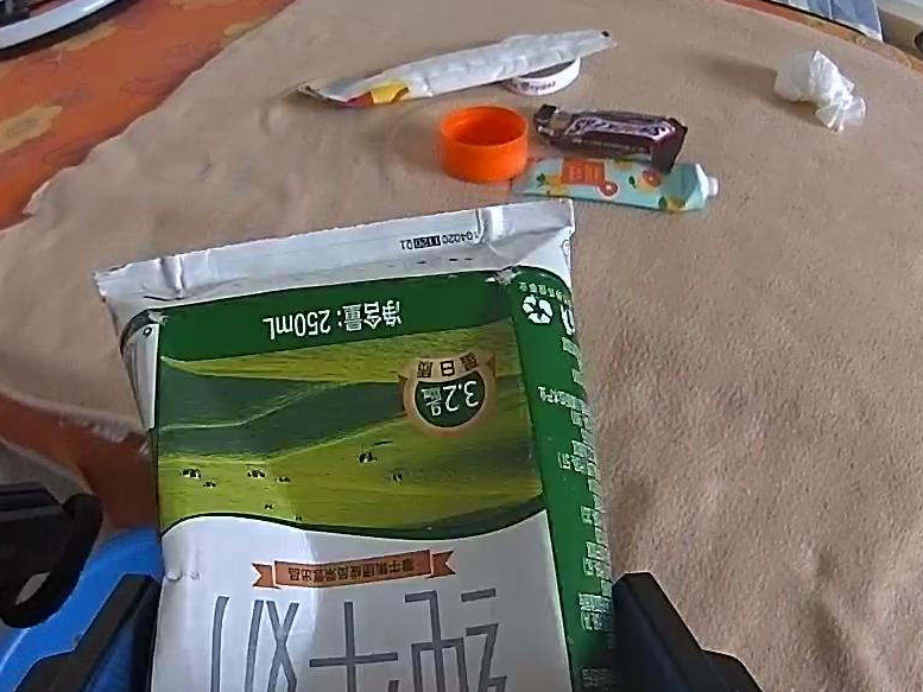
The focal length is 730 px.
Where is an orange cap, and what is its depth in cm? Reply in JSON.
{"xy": [485, 140], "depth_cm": 36.8}
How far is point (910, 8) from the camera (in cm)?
126.6
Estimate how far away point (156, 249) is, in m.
0.345
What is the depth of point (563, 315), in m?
0.105
